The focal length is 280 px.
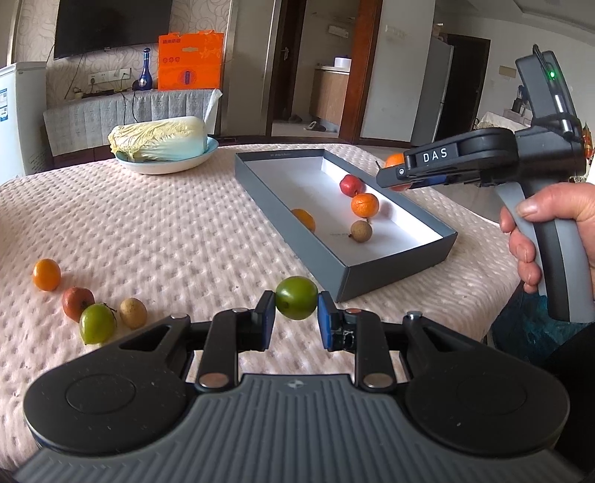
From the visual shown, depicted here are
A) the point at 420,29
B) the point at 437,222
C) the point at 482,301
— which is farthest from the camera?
the point at 420,29

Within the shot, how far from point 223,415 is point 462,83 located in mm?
4596

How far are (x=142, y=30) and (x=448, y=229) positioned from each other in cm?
216.4

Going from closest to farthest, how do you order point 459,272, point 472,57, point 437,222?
point 459,272 < point 437,222 < point 472,57

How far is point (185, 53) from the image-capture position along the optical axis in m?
1.320

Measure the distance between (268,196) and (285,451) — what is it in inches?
11.87

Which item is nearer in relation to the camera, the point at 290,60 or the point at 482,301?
the point at 482,301

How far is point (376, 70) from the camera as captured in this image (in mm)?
2339

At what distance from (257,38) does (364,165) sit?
1.864 m

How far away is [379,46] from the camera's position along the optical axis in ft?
7.190

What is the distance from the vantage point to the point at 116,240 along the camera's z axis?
269 mm

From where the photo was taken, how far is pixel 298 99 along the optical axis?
3397 mm

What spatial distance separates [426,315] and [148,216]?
1.094 feet

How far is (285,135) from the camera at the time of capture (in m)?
2.708

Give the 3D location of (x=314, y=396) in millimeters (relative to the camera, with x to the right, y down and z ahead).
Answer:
(4, 37, 55)

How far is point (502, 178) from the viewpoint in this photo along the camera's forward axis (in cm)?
15.8

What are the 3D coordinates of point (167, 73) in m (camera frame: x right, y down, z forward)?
(-0.792, -0.980, 1.370)

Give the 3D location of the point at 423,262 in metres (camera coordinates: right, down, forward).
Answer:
(0.138, 0.032, 0.278)

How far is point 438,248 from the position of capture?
0.279 metres

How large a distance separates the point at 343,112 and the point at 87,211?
284.3cm

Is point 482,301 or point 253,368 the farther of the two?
point 482,301

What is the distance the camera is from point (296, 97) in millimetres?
3377

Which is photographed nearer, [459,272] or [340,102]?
[459,272]
